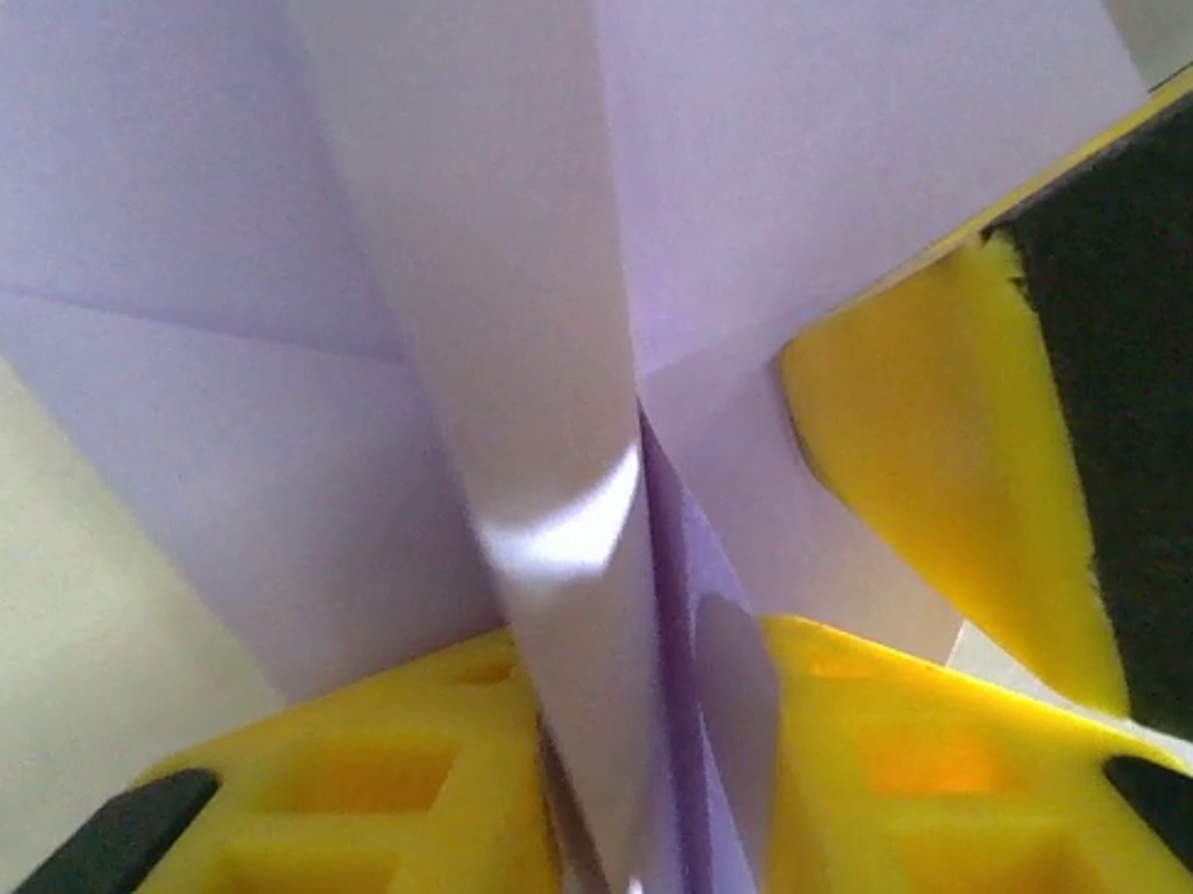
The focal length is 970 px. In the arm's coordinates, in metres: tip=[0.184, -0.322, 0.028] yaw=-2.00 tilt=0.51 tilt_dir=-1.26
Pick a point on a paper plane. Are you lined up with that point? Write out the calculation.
Paper plane: pixel (474, 138)
Going straight down, the gripper lands at: (659, 665)
Error right in the image ≈ -0.015 m
Error up in the image ≈ 0.052 m
Image right, in the arm's axes = (cos(yaw), sin(yaw)) = (cos(-2.00), sin(-2.00)) = (-0.416, -0.909)
Image up, in the arm's axes = (-sin(yaw), cos(yaw)) = (0.909, -0.416)
Move = error right × image right + error up × image up = -0.015 × (-0.416, -0.909) + 0.052 × (0.909, -0.416) = (0.054, -0.008) m
Goal = tip + move = (0.184, -0.322) + (0.054, -0.008) = (0.238, -0.330) m
Distance to move = √(0.054² + (-0.008)²) = 0.055 m
Lined up (within 0.02 m)? 0.055 ≥ 0.02, so no
